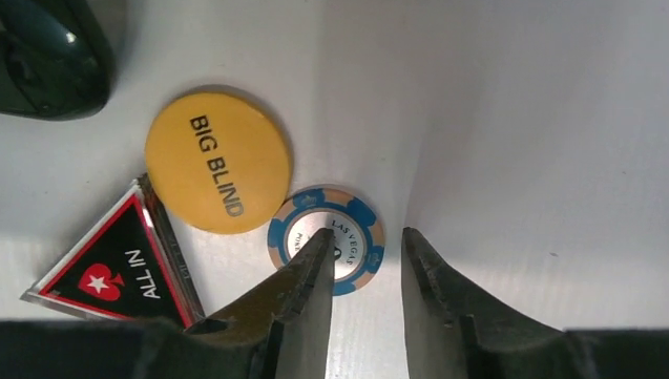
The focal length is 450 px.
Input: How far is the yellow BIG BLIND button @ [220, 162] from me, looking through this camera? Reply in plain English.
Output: 5.8 inches or so.
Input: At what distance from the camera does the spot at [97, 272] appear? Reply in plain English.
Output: Close to 6.5 inches.
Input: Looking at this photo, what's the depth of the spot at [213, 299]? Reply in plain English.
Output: The camera is 6.8 inches from the spot at [213, 299].
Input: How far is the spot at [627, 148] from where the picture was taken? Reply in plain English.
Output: The camera is 5.1 inches from the spot at [627, 148].
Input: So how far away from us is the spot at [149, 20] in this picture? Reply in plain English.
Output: Its depth is about 5.5 inches.
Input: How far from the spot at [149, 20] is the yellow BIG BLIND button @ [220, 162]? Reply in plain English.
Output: Roughly 1.8 inches in a straight line.
